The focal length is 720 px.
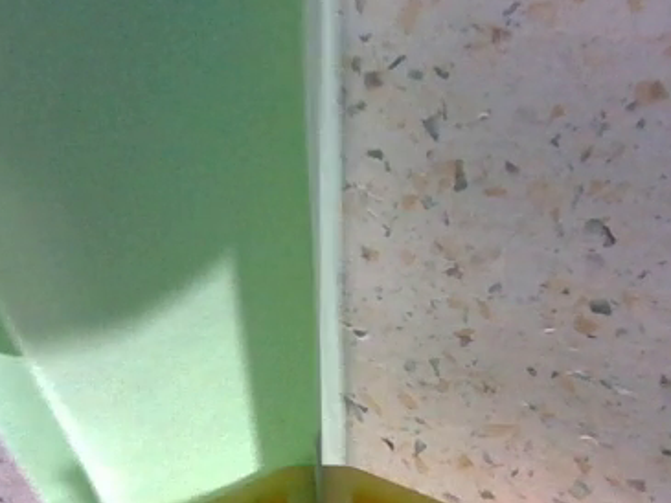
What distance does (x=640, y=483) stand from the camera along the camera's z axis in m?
0.103

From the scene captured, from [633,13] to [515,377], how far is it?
5.4 centimetres

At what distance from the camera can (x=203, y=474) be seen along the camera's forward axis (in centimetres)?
14.4

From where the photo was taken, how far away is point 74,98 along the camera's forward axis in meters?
0.137

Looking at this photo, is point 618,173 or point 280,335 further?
point 280,335

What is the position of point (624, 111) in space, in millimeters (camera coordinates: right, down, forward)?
(39, -19, 97)

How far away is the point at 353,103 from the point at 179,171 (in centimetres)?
3.6

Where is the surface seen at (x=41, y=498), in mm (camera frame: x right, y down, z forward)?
(-73, 61, 175)

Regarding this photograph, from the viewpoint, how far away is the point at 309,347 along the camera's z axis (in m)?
0.128

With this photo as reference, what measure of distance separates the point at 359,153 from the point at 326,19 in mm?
23

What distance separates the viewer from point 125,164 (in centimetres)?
13.5

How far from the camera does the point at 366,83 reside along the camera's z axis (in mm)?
115

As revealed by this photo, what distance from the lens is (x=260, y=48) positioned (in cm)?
12.1

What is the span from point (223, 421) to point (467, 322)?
2.13 inches

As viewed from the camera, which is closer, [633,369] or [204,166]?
[633,369]

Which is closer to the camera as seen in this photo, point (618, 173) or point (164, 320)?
point (618, 173)

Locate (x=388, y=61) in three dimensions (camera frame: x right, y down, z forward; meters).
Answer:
(0.008, -0.030, 0.113)

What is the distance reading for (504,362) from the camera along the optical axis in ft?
0.363

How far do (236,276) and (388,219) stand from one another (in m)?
0.032

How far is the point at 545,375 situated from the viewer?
108mm
